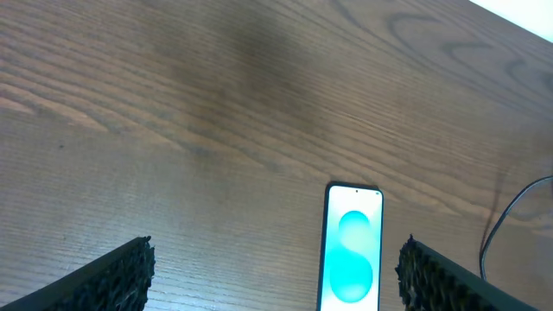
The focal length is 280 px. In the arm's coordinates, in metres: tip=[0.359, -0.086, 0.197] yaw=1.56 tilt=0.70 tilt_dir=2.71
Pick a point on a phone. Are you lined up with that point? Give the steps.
Phone: at (354, 201)
Where the gripper would land if it went straight down: (211, 220)
Offset right in the image ~ 0.163 m
Offset up in the image ~ 0.022 m
Image right, in the arm's axes = (cos(yaw), sin(yaw)) = (cos(1.56), sin(1.56)) = (0.011, 1.000)
Image up, in the arm's axes = (-sin(yaw), cos(yaw)) = (-1.000, 0.011)
Move = offset right * image right + offset up * image up = 0.163 * (0.011, 1.000) + 0.022 * (-1.000, 0.011) = (-0.020, 0.163) m
New position = tip + move = (0.359, -0.086) + (-0.020, 0.163) = (0.339, 0.077) m
Length of the move = sqrt((-0.020)**2 + 0.163**2) = 0.164 m
Lined up (within 0.02 m)? 0.164 >= 0.02, so no
